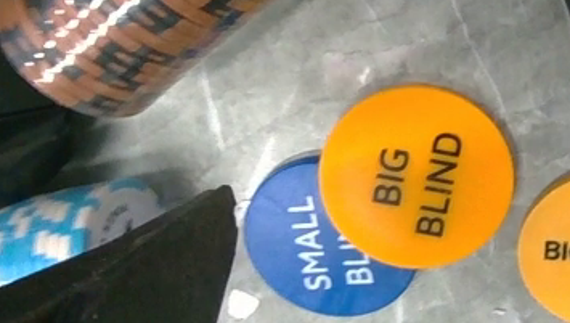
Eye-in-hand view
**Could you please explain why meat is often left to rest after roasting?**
Resting lets the juices settle back through the meat, so less is lost when it is carved.

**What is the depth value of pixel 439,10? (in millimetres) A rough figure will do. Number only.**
159

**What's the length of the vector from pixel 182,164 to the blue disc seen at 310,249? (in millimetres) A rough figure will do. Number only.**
42

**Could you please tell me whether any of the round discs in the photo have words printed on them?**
Yes, they do.

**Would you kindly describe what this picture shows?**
The picture shows orange "BIG BLIND" discs and a blue "SMALL BLIND" disc on a grey marbled surface, with stacks of brown and light blue poker chips and a dark gripper finger to the left.

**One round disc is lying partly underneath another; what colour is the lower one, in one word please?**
Blue

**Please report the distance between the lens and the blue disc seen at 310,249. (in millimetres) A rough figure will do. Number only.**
194

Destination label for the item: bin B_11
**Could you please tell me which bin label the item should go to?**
B_11

